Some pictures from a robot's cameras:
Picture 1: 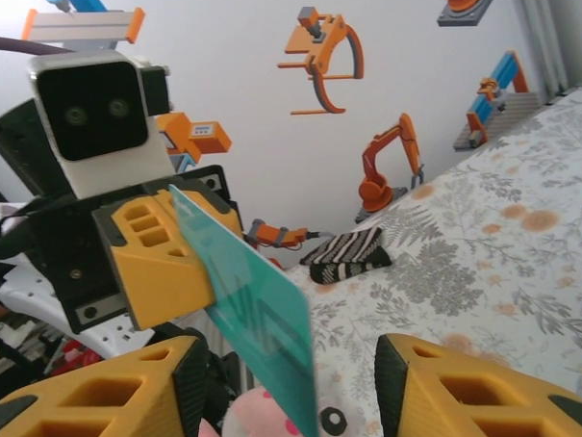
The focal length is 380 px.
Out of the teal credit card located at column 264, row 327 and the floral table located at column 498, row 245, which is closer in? the teal credit card
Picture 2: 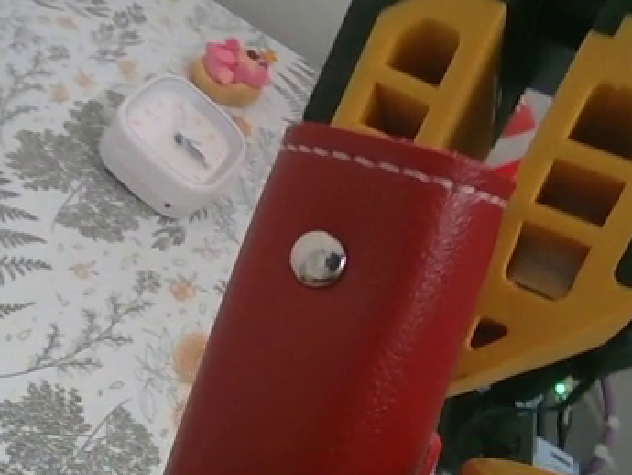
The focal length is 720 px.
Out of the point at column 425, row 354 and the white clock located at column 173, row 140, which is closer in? the point at column 425, row 354
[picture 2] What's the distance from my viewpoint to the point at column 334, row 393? 8.6 cm
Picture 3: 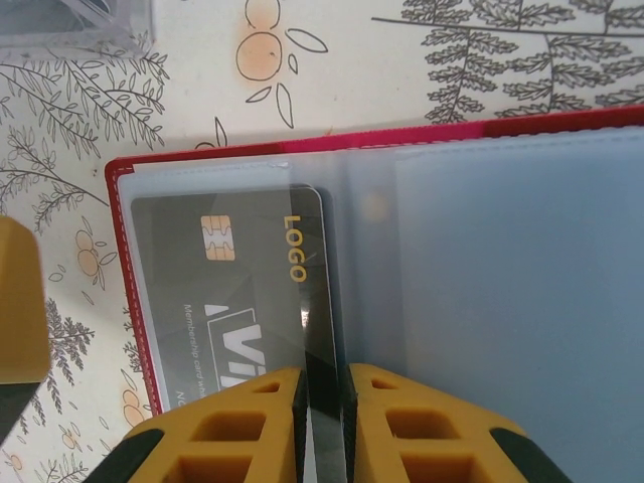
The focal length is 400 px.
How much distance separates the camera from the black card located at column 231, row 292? 9.6 cm
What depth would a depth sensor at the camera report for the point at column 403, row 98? 8.1 cm
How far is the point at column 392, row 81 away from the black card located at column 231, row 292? 6.0 cm
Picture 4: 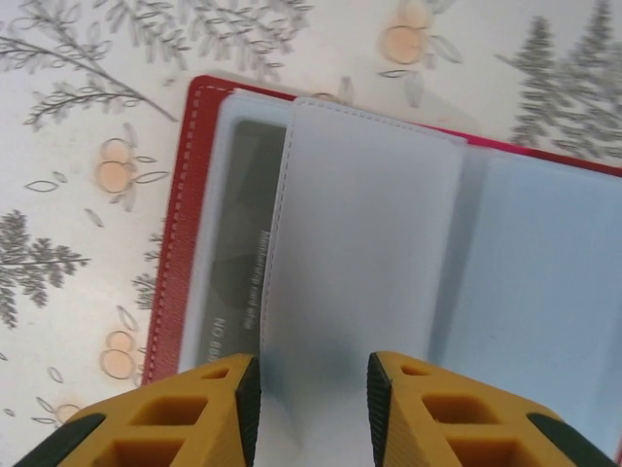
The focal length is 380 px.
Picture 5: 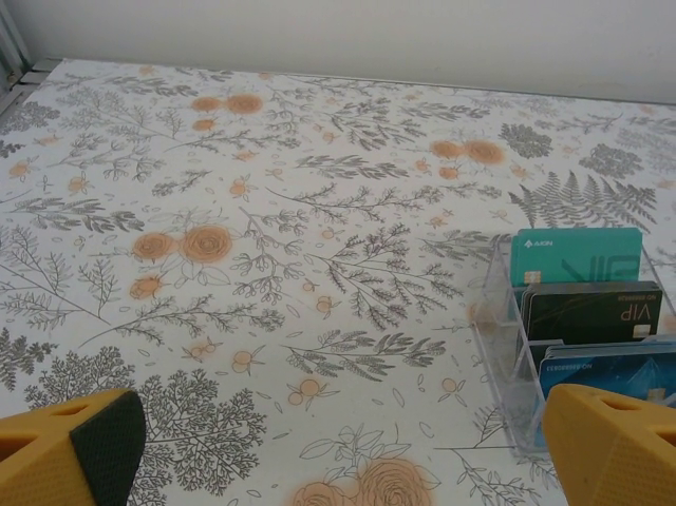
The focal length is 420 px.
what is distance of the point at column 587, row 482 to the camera 7.9 cm
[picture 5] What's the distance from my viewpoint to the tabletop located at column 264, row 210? 35.7 cm
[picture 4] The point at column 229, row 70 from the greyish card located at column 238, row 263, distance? 5.7 cm
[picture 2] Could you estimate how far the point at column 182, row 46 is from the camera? 63.4 cm
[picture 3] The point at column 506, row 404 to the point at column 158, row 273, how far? 8.7 cm
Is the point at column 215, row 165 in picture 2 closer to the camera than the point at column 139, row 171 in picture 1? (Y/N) N
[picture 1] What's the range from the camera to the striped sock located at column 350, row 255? 61.7 cm
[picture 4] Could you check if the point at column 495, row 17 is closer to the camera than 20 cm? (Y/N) Y
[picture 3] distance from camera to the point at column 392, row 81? 8.1 cm
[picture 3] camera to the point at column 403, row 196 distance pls 8.1 cm
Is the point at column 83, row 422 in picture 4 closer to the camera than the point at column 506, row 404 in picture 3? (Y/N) Y
